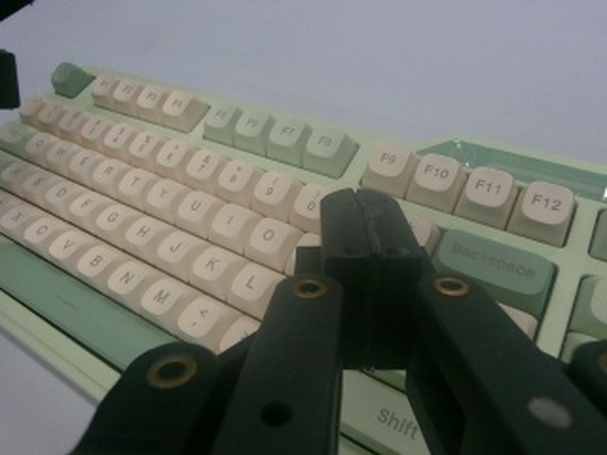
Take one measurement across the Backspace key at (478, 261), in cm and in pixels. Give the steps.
Physical size ~ 3.5 cm
Endpoints: (439, 244), (548, 291)
Apparent size = sqrt((548 - 439)**2 + (291 - 244)**2) = 119 px
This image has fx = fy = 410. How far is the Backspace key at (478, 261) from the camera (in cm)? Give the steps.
Distance = focal length * physical size / apparent size = 410 * 3.5 / 119 = 12.1 cm
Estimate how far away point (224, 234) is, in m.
0.160
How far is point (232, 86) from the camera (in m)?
0.273
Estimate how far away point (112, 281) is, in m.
0.156
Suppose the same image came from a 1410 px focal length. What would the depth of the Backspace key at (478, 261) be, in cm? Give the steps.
Distance = focal length * physical size / apparent size = 1410 * 3.5 / 119 = 41.5 cm
